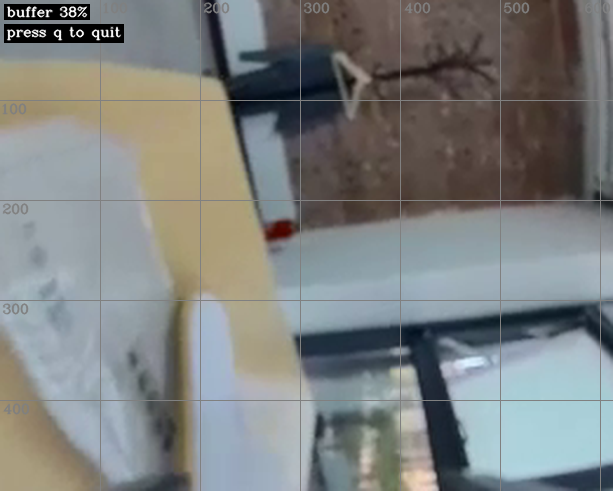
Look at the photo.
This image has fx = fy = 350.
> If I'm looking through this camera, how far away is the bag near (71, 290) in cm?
16 centimetres
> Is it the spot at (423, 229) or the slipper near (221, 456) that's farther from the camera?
The spot at (423, 229)
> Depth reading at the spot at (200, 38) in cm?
224 centimetres
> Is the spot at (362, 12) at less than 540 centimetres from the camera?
Yes
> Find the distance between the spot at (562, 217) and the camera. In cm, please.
201 centimetres
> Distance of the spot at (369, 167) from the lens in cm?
253 centimetres
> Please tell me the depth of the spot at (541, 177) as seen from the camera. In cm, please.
237 centimetres
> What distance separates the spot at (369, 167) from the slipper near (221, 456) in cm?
247 centimetres
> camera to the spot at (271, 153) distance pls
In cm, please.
256 centimetres
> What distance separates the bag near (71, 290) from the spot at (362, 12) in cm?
268 centimetres
